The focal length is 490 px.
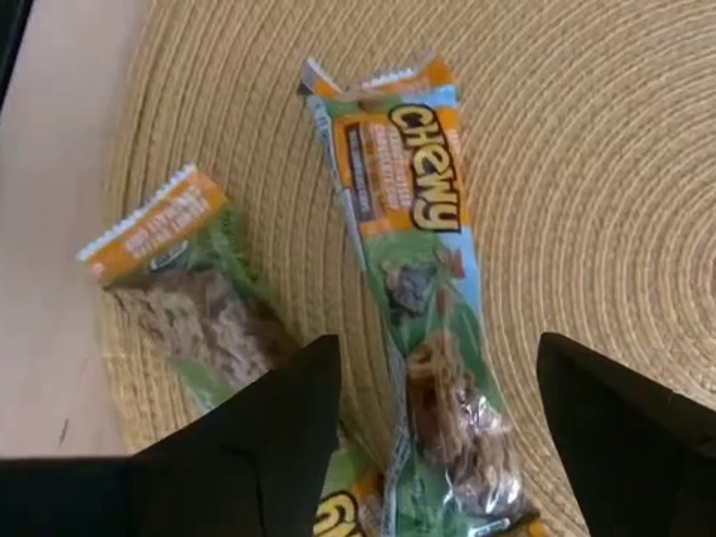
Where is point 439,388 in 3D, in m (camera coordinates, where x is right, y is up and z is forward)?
(0.019, -0.027, 0.109)

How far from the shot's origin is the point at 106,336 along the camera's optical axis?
14.7 cm

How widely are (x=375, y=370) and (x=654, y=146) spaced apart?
3.80 inches

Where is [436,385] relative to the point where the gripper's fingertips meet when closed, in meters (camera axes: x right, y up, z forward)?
(0.000, -0.008, 0.001)

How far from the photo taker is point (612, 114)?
12.6cm

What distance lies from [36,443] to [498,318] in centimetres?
14.2

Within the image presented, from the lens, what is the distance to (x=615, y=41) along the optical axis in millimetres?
126

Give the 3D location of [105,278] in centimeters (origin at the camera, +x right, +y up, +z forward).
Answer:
(-6.7, -0.3, 13.3)

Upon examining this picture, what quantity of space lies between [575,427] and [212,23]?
0.143 m

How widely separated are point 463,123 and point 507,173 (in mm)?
19

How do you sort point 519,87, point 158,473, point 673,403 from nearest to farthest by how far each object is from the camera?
point 158,473 < point 673,403 < point 519,87

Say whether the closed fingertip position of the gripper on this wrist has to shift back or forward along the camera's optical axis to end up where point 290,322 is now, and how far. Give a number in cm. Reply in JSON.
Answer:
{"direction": "forward", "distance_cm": 2.9}

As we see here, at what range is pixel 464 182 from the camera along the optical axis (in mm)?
131

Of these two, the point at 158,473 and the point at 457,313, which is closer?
the point at 158,473

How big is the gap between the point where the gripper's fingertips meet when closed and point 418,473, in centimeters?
2.8

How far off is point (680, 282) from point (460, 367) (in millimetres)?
66

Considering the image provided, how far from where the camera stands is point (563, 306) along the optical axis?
12.7 cm

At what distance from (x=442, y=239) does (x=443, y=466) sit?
0.170ft

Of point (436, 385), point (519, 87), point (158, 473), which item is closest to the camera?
point (158, 473)

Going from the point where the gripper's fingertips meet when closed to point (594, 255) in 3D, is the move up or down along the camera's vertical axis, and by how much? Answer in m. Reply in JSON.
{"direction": "up", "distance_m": 0.022}

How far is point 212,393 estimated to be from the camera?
0.120 meters

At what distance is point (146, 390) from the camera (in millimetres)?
145

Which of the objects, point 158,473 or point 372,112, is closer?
point 158,473

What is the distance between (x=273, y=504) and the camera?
0.066m

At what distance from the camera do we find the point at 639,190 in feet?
0.410

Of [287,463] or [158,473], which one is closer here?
[158,473]

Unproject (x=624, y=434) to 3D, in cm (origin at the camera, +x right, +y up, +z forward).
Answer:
(4.0, -2.5, 6.9)
